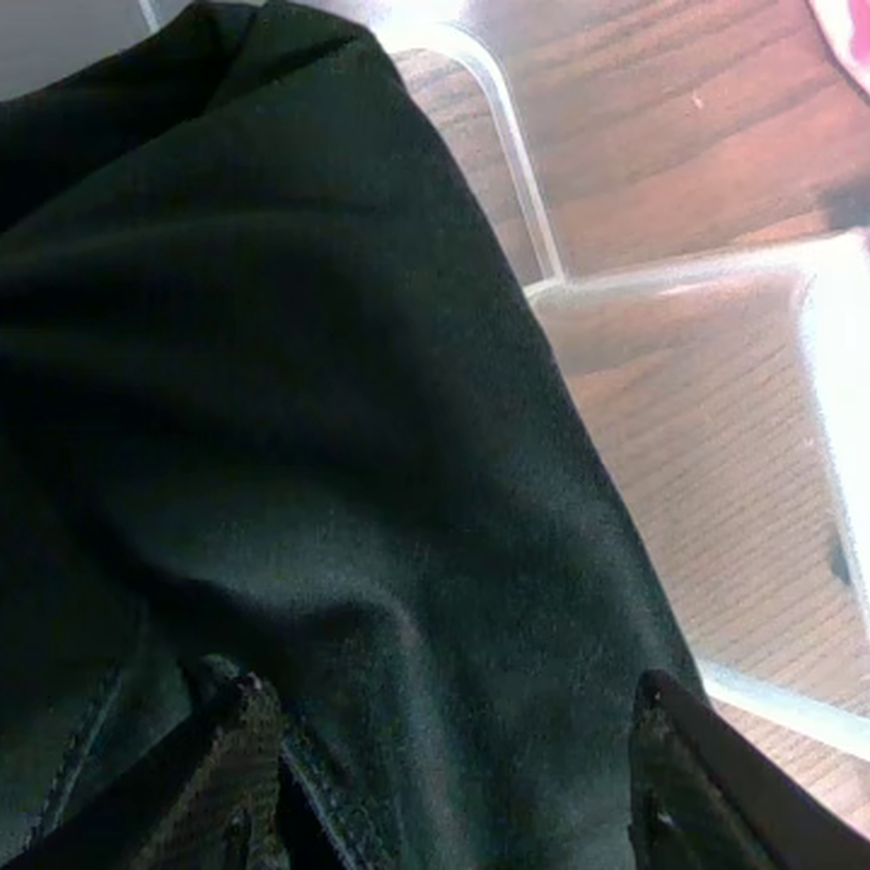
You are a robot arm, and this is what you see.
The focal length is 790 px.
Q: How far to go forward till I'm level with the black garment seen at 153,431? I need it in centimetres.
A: 4.8 cm
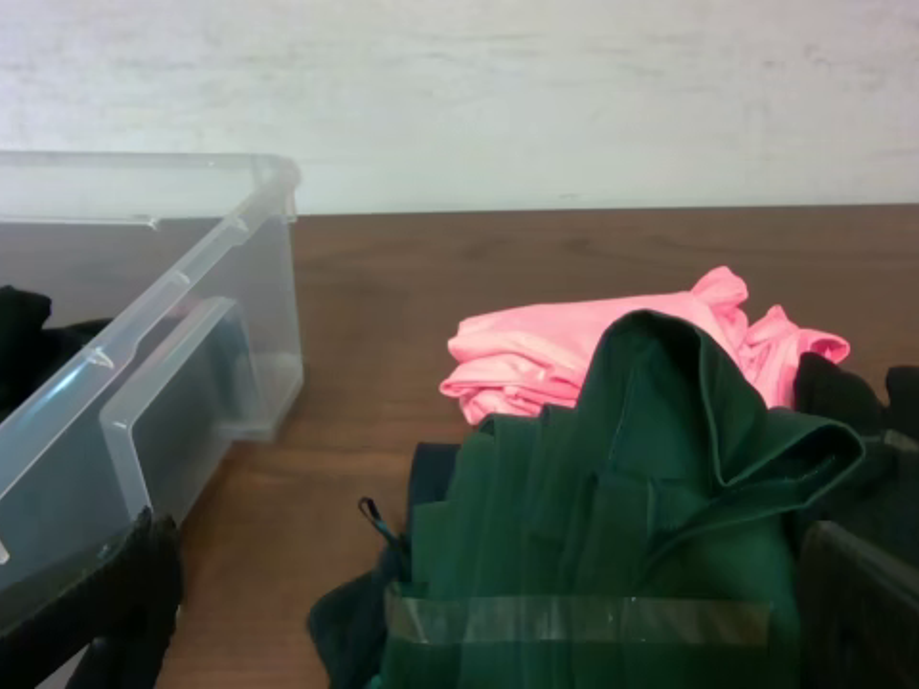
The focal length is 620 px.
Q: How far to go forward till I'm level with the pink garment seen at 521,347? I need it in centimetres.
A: 24.7 cm
